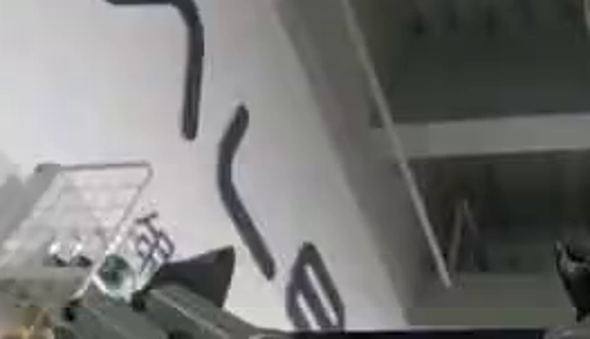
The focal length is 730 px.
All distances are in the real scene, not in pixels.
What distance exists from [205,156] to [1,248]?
551 millimetres

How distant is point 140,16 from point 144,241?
390mm

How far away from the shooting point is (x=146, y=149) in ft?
4.282

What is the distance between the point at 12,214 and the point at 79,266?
0.114 meters

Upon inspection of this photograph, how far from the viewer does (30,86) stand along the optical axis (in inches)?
41.99

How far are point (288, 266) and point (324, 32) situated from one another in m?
0.640

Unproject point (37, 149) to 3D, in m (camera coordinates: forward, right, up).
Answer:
(1.079, -0.371, 0.032)

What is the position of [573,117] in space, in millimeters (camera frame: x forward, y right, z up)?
(2074, 812, 149)

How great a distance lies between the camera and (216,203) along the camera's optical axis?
1504 mm

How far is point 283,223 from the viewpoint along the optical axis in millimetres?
1781

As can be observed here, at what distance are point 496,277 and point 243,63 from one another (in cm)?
150.4

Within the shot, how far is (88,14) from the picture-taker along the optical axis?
3.839 feet

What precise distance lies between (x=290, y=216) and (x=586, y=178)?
129.0 centimetres

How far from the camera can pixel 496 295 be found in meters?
2.635

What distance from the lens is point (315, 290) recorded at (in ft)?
6.364

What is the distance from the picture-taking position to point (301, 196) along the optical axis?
1860mm

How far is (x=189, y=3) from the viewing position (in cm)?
141.9

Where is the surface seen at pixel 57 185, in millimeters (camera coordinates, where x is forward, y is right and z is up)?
(1061, -335, -19)
